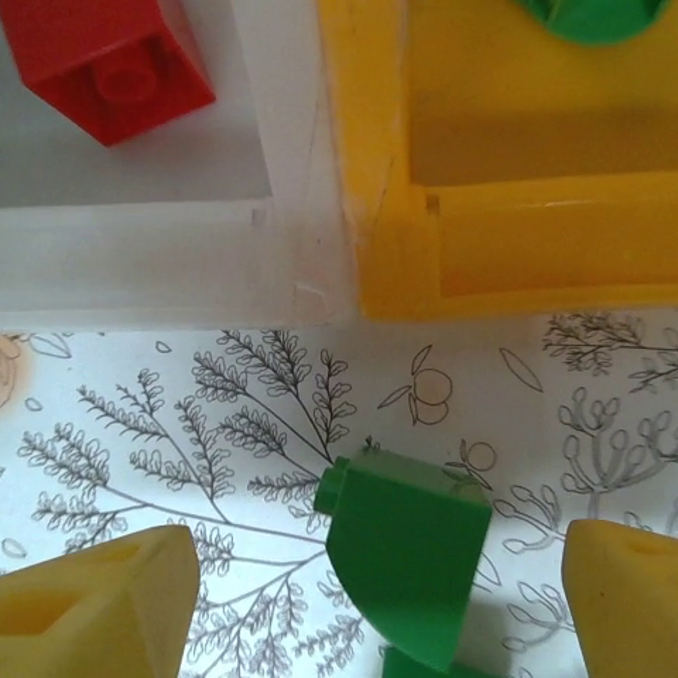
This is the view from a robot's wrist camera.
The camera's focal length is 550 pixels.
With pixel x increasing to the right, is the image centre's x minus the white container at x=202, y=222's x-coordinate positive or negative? positive
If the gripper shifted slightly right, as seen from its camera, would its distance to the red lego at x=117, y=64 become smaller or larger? larger
